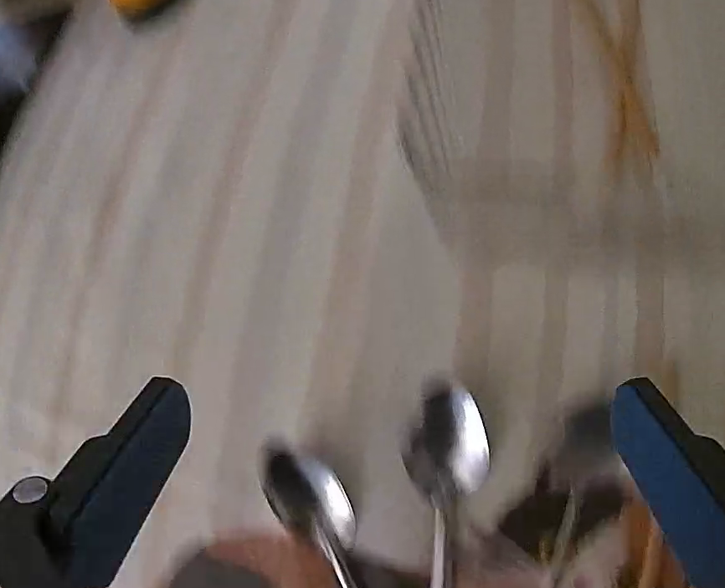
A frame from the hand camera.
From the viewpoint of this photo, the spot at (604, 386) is 8.2 in away.
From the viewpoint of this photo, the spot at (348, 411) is 9.0 in away.
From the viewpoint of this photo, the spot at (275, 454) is 8.5 in away.
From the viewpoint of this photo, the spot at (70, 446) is 10.0 in away.
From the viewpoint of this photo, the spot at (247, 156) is 10.7 in away.
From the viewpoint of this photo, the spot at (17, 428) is 10.4 in away.
